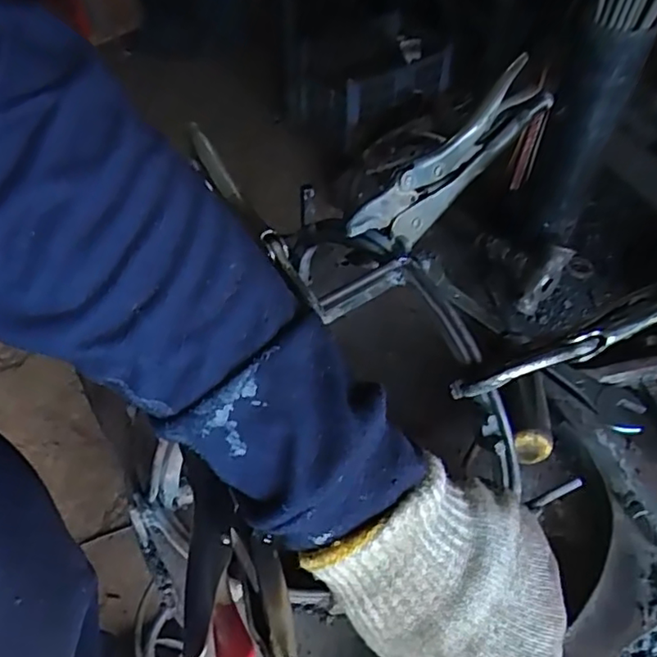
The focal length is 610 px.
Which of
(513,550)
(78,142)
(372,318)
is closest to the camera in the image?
(78,142)

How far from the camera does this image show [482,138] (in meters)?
0.41

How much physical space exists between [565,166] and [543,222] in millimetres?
50

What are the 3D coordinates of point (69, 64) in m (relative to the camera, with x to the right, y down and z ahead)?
(-0.091, -0.093, 0.215)

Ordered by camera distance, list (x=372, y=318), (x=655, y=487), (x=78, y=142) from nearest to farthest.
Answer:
(x=78, y=142) → (x=655, y=487) → (x=372, y=318)

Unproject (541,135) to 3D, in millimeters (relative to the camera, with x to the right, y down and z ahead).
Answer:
(160, -146, 462)

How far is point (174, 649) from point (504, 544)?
0.97m

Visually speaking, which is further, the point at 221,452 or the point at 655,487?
the point at 655,487

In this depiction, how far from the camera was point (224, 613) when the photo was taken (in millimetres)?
206

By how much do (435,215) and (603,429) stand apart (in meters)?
0.19

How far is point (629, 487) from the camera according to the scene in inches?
15.45

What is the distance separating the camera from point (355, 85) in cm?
183.0

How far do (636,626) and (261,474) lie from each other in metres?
0.25

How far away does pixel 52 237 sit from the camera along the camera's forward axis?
21.4 cm

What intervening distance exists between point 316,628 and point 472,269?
1.086ft

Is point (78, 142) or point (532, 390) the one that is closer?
point (78, 142)

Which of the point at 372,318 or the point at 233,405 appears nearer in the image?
the point at 233,405

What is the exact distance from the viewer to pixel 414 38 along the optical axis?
2178 millimetres

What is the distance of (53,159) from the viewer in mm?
208

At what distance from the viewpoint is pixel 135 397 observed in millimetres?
241

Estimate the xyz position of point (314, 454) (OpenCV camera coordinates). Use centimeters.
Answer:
(-0.5, 4.6, 22.4)

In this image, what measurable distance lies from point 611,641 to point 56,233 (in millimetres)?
340

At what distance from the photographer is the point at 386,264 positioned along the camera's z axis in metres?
0.35
